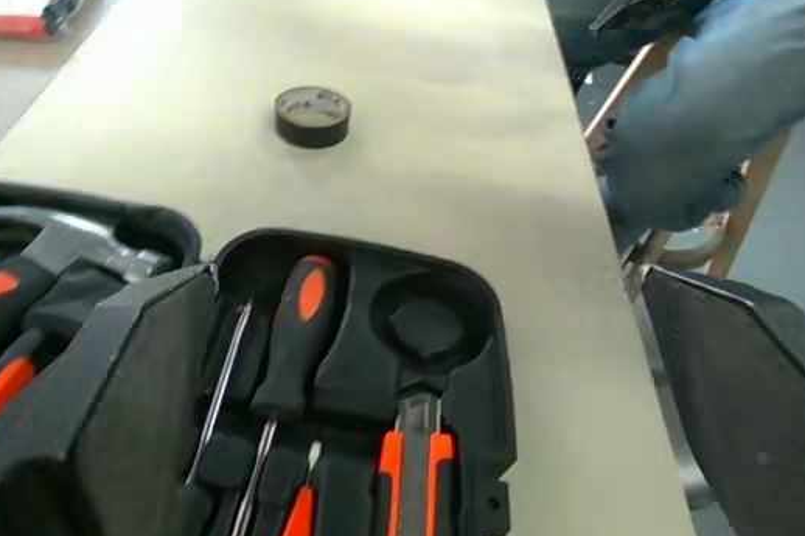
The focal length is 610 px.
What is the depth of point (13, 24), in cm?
41.4
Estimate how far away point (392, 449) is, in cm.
23.8
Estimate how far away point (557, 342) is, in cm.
29.6
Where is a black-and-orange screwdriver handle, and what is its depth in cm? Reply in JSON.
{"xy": [303, 319], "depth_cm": 26.9}
